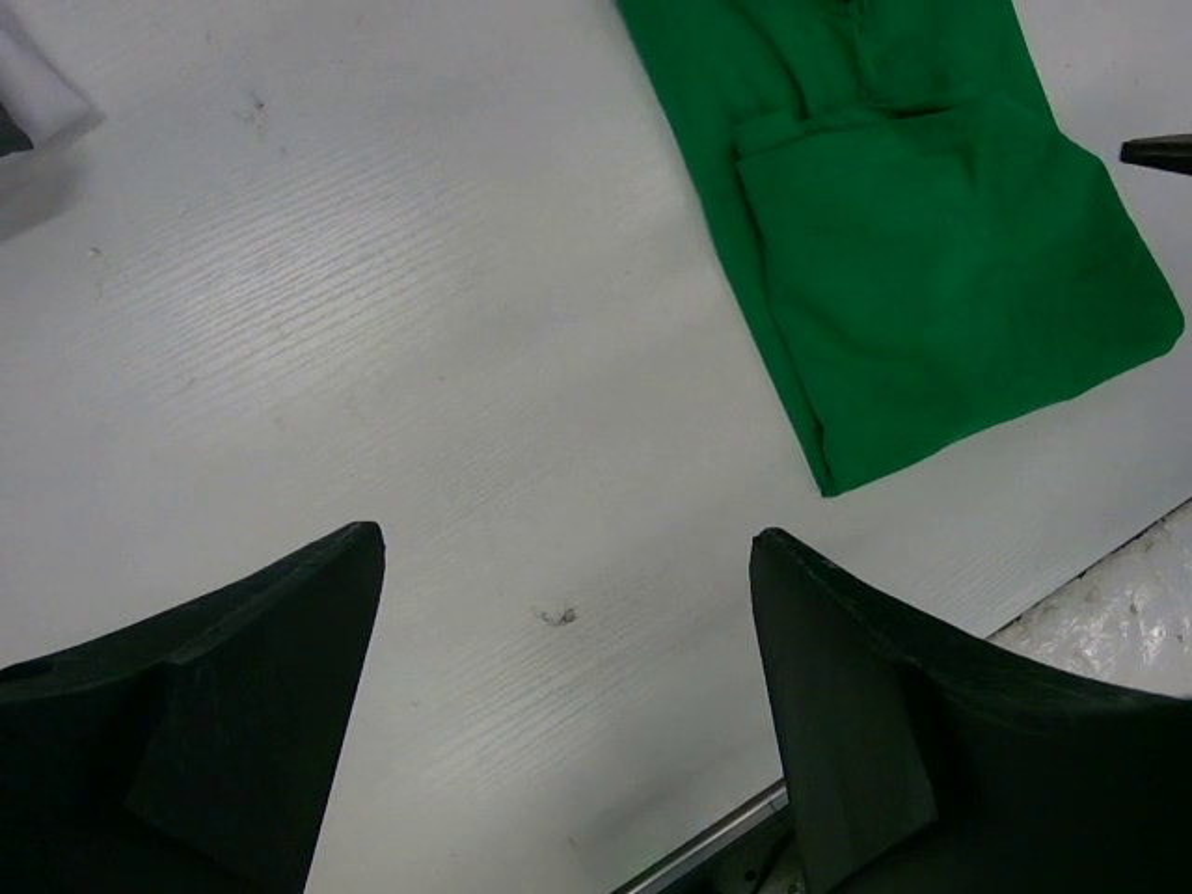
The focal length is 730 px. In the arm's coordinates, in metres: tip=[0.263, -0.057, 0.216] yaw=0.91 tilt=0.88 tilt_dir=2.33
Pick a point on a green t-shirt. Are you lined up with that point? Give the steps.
Green t-shirt: at (932, 241)
Where the gripper would land if lowered vertically: (506, 486)
Offset right in the image ~ 0.214 m
Offset up in the image ~ 0.124 m
Image right, in the arm's axes = (cos(yaw), sin(yaw)) = (cos(0.91), sin(0.91)) = (0.614, 0.790)
Image up, in the arm's axes = (-sin(yaw), cos(yaw)) = (-0.790, 0.614)
Move = offset right * image right + offset up * image up = 0.214 * (0.614, 0.790) + 0.124 * (-0.790, 0.614) = (0.033, 0.245) m
New position = tip + move = (0.263, -0.057) + (0.033, 0.245) = (0.296, 0.188) m
Distance to move = sqrt(0.033**2 + 0.245**2) = 0.247 m
Lined up (within 0.02 m)? 0.247 >= 0.02, so no
